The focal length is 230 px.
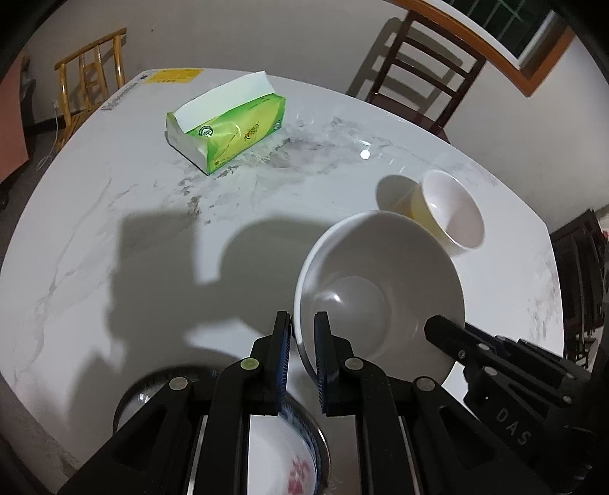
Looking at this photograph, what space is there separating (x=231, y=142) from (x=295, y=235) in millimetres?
126

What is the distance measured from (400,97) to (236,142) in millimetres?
942

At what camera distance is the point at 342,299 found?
0.17 m

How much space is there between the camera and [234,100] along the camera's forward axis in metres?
0.21

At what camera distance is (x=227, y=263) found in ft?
0.72

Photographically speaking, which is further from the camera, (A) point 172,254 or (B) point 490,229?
(B) point 490,229

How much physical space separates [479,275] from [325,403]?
344 millimetres

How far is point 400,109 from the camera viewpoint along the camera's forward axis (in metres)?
0.69

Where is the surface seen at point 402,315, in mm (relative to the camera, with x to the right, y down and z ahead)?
(74, 43, 161)

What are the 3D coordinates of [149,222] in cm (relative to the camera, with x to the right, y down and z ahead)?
(-16.9, -3.9, 21.5)

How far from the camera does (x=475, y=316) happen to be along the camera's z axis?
0.26 m

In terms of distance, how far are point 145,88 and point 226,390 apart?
0.55 m

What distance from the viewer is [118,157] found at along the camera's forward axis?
23.6 cm

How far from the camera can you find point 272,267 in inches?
8.93

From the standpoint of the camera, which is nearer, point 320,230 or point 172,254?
point 172,254

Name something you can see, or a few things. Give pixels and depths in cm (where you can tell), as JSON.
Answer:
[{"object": "large white bowl", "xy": [381, 281], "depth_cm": 16.6}, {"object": "marble table", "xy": [115, 214], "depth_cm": 20.9}, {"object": "light wooden chair", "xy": [91, 76]}, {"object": "green tissue pack", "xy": [227, 125], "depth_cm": 21.7}, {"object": "patterned bowl", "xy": [282, 452], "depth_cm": 15.2}]

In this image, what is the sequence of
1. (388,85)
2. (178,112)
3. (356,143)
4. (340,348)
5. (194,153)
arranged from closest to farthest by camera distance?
(340,348)
(178,112)
(194,153)
(356,143)
(388,85)

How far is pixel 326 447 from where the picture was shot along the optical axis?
151 mm
